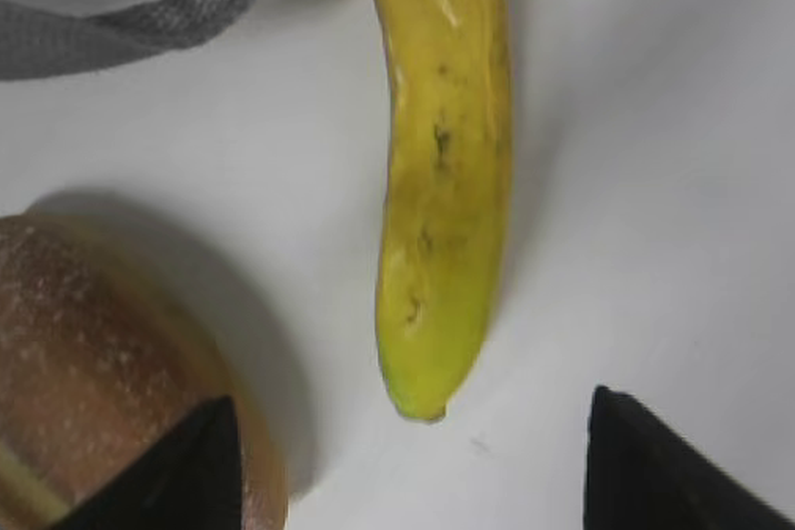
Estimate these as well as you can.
- required lateral move for the bread: Left.
- camera range to the bread: 0.184 metres.
